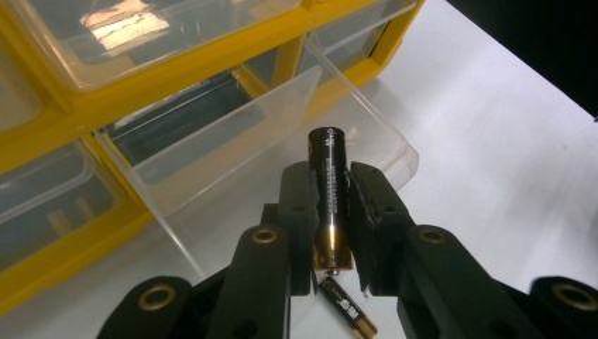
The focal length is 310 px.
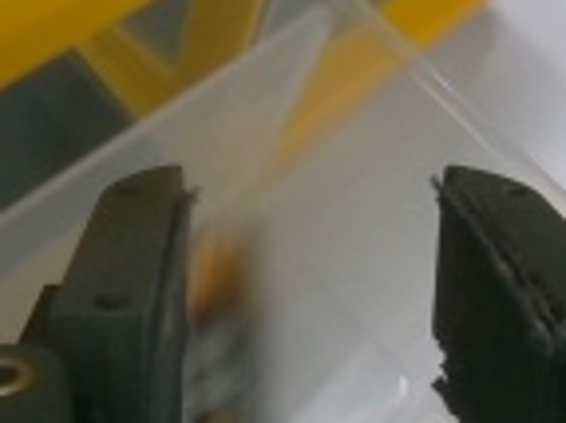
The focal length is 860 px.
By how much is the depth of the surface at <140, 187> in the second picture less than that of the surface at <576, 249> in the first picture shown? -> 18.0 cm.
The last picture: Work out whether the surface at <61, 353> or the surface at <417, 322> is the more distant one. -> The surface at <417, 322>.
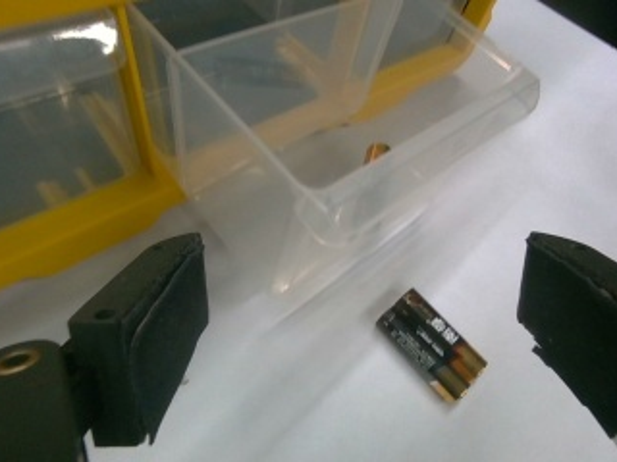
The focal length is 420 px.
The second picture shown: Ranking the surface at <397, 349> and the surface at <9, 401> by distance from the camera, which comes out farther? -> The surface at <397, 349>.
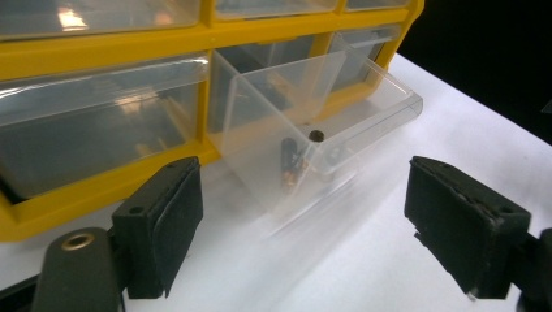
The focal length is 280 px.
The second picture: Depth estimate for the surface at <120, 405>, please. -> 7.5 cm.
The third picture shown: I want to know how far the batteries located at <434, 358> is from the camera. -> 18.8 cm.
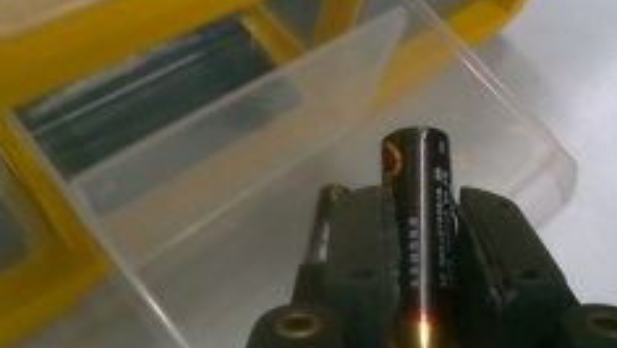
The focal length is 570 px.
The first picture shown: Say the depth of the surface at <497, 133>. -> 32.7 cm.
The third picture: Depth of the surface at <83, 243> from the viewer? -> 18.5 cm.
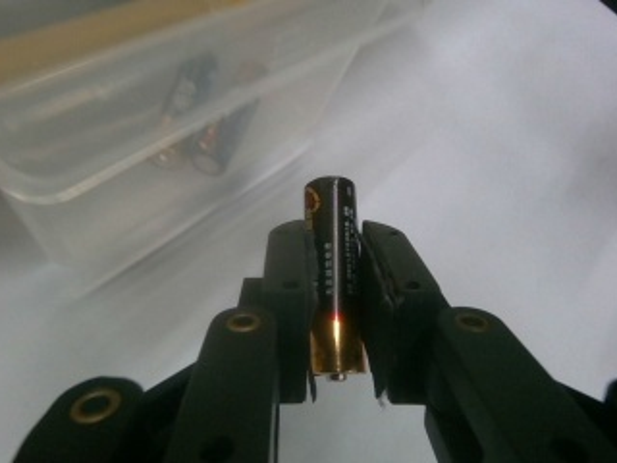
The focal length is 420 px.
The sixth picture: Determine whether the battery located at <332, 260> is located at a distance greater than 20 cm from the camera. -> Nope.
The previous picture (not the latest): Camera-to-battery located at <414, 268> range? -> 8.7 cm.
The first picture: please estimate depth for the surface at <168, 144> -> 22.9 cm.
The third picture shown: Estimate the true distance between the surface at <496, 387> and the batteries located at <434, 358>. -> 3.8 cm.
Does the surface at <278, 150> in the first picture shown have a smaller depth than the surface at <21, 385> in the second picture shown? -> Nope.
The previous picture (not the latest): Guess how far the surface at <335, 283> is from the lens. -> 7.3 cm.
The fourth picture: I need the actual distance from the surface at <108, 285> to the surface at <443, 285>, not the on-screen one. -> 25.1 cm.
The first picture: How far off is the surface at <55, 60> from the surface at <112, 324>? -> 9.4 cm.
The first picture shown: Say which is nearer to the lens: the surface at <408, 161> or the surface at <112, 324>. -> The surface at <112, 324>.
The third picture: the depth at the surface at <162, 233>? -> 21.0 cm.
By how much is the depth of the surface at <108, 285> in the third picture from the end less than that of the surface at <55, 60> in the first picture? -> 5.2 cm.
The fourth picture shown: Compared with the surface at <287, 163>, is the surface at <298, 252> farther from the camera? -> Yep.
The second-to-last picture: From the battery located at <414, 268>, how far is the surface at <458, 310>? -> 0.9 cm.
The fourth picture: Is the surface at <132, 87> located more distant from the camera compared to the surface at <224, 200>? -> Nope.
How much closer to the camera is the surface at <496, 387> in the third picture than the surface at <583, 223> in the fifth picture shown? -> 7.7 cm.
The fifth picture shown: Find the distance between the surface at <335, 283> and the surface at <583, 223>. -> 24.3 cm.
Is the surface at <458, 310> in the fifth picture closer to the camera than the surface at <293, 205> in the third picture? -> Yep.
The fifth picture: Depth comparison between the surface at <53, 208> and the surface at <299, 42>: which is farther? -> The surface at <299, 42>.
